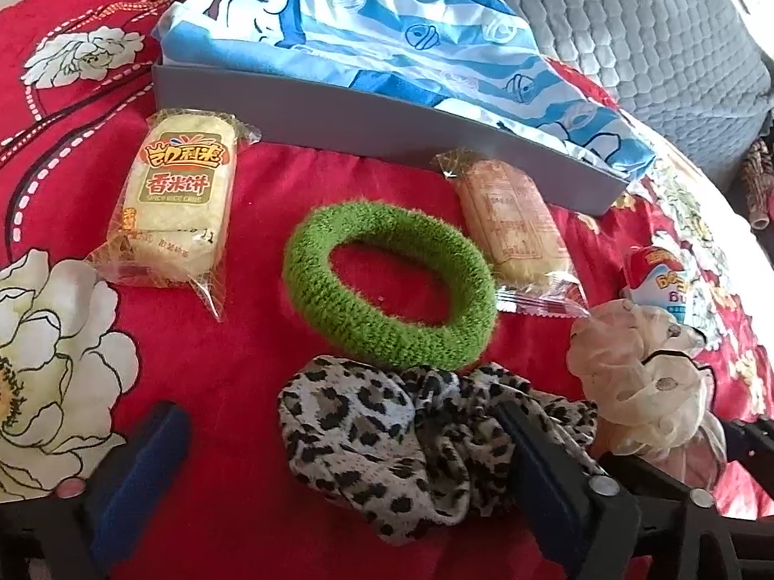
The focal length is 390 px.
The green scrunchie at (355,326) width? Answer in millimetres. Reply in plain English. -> About 76 mm, judging by the image.
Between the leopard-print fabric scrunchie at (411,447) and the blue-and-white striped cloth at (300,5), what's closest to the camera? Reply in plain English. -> The leopard-print fabric scrunchie, by the look of it.
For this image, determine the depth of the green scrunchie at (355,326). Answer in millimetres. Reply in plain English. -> It's about 113 mm away.
